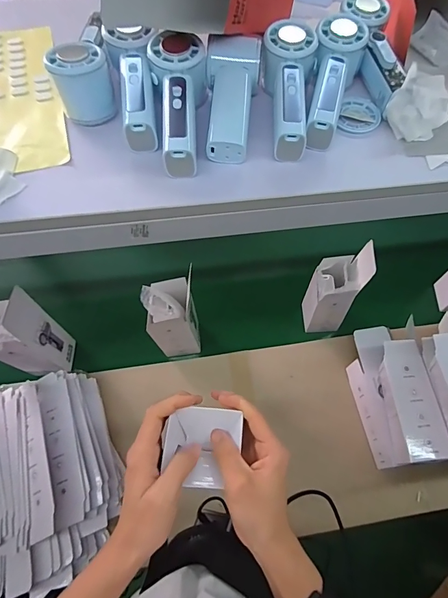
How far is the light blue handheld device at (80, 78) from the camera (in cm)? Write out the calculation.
Edge pixels: (69, 43), (93, 126)
Real size ≈ 9.0 cm
Apparent size = √((93 − 69)² + (126 − 43)²) = 86 px
Focal length ≈ 370 px
Depth = focal length × real size ÷ apparent size = 370 × 9.0 ÷ 86 = 38.7 cm
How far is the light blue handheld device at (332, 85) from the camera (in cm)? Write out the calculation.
Edge pixels: (349, 15), (307, 147)
Real size ≈ 15.5 cm
Apparent size = √((349 − 307)² + (147 − 15)²) = 139 px
Depth = focal length × real size ÷ apparent size = 370 × 15.5 ÷ 139 = 41.3 cm
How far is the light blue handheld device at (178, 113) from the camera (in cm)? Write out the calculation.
Edge pixels: (175, 31), (180, 178)
Real size ≈ 15.3 cm
Apparent size = √((180 − 175)² + (178 − 31)²) = 147 px
Depth = focal length × real size ÷ apparent size = 370 × 15.3 ÷ 147 = 38.5 cm
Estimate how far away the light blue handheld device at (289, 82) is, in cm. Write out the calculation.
Edge pixels: (294, 20), (277, 161)
Real size ≈ 15.4 cm
Apparent size = √((294 − 277)² + (161 − 20)²) = 142 px
Depth = focal length × real size ÷ apparent size = 370 × 15.4 ÷ 142 = 40.1 cm
